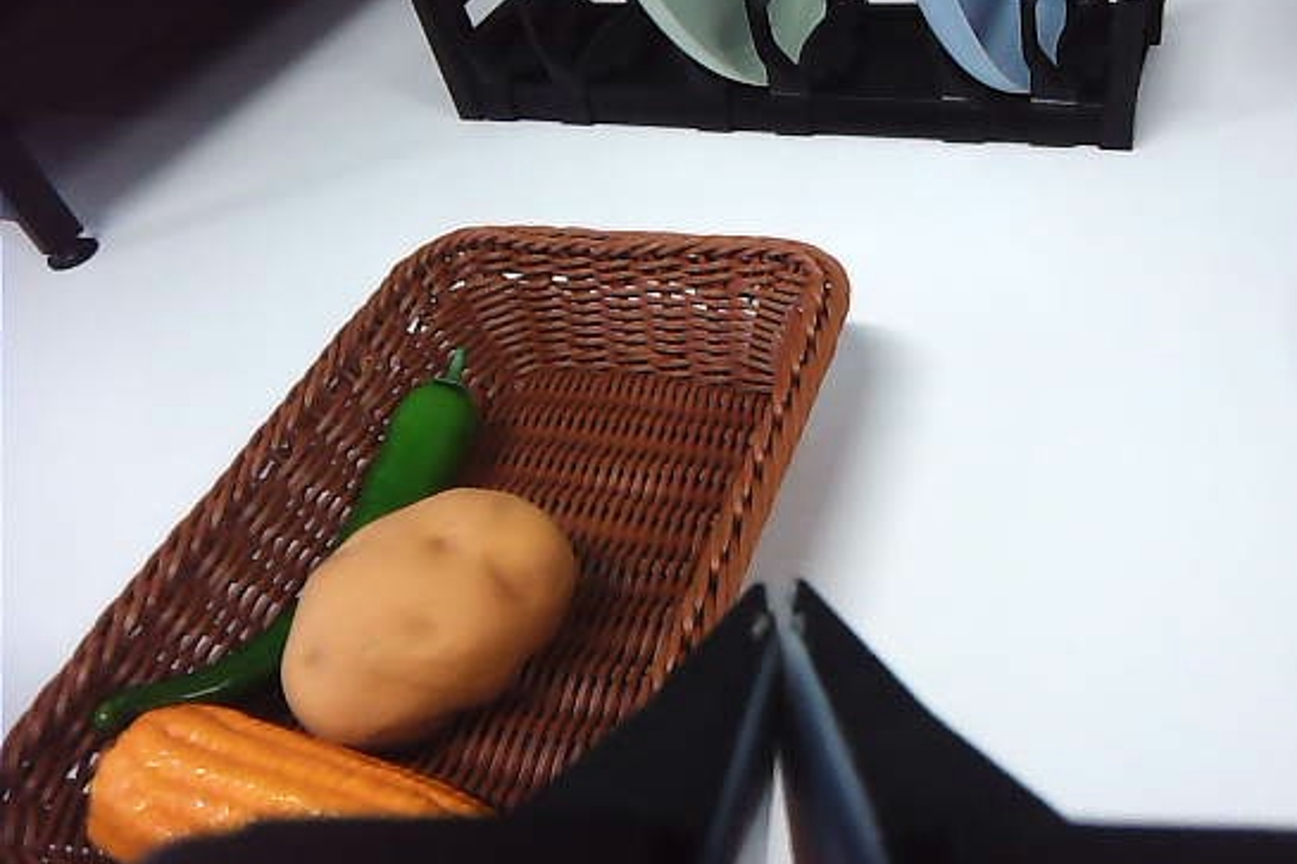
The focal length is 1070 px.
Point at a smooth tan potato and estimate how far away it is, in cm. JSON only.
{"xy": [431, 608], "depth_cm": 30.8}
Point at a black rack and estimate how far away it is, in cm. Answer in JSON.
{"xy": [558, 55], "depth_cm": 65.4}
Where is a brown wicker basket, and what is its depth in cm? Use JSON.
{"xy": [648, 365], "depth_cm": 45.1}
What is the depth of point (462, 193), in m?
0.618
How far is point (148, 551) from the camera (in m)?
0.448
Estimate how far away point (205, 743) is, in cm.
29.2
